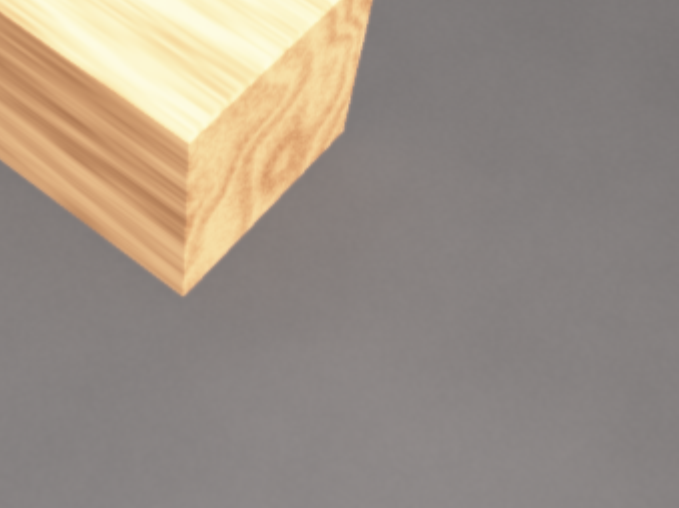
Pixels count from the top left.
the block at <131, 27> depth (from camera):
12.6 centimetres
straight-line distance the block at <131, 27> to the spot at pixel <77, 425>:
4.7 centimetres
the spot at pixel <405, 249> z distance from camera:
15.7 centimetres
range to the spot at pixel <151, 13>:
12.7 centimetres
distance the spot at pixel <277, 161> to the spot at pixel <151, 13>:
2.8 centimetres
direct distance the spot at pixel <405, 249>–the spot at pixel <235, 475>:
3.8 centimetres
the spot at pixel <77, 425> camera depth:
13.9 centimetres
